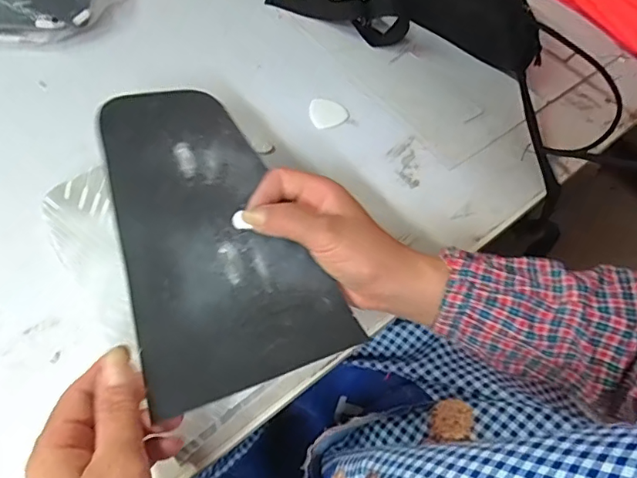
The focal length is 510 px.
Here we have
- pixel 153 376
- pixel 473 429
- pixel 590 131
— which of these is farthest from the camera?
pixel 590 131

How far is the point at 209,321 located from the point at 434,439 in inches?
9.13

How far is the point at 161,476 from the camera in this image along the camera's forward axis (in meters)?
0.358

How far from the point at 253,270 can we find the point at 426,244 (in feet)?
0.665

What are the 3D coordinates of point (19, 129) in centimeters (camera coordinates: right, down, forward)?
(-30.6, -11.3, 52.5)

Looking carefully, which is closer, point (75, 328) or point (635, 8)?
point (75, 328)

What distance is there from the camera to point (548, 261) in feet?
1.194

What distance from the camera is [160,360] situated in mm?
292

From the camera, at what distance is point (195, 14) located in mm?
612

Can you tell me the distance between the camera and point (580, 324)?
33.2 centimetres

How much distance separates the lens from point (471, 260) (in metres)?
0.357

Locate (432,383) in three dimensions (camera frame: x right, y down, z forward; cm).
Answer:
(10.0, 12.7, 44.9)

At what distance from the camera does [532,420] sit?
401 millimetres

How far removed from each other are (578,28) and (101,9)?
60.5cm

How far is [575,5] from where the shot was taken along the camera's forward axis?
682mm

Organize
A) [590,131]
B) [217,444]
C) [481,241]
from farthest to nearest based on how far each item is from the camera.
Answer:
[590,131] > [481,241] > [217,444]

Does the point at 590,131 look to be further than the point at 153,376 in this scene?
Yes

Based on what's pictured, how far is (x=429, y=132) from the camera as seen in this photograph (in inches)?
21.75

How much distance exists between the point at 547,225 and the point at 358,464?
1.137 ft

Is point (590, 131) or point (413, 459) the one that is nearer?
point (413, 459)

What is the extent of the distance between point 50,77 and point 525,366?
533 millimetres

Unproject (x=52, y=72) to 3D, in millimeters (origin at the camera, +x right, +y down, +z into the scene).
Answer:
(-282, -177, 542)

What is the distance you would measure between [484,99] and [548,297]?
32.8cm
